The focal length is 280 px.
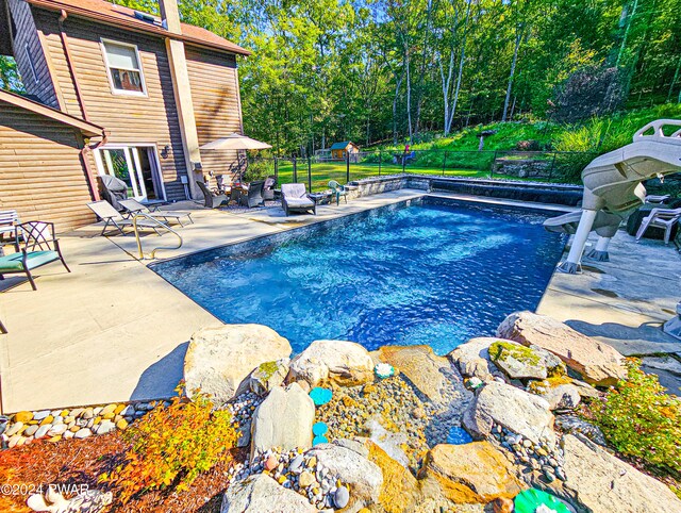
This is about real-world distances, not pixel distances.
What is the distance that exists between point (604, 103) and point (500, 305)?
68.4ft

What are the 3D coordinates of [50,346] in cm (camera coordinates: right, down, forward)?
(-317, 98, 305)

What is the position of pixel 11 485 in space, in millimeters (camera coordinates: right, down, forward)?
(-1967, 1369, 1664)

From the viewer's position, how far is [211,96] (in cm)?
1107

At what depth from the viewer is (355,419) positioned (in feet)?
7.20

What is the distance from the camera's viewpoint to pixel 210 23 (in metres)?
20.1

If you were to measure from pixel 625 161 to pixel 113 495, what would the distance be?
629 cm

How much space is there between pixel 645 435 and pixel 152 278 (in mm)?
5981

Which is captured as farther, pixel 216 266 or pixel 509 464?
pixel 216 266

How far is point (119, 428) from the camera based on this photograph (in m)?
2.18

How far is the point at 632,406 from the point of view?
1.88 meters

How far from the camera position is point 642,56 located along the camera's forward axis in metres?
22.6

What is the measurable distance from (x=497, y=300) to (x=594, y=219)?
2.15 meters

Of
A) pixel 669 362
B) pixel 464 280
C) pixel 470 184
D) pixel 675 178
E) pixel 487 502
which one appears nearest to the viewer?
pixel 487 502

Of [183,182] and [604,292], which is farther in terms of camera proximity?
[183,182]

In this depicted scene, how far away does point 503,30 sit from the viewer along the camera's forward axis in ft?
95.1

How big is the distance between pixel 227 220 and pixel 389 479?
26.5ft

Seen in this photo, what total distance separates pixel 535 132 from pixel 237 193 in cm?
2193

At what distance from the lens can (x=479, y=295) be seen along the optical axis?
481cm

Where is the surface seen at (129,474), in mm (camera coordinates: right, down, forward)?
(-1250, 1288, 1649)

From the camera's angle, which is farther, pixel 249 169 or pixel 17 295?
pixel 249 169

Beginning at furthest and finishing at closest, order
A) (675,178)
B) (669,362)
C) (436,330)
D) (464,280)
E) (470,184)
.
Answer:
1. (470,184)
2. (675,178)
3. (464,280)
4. (436,330)
5. (669,362)

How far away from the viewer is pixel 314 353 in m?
2.66
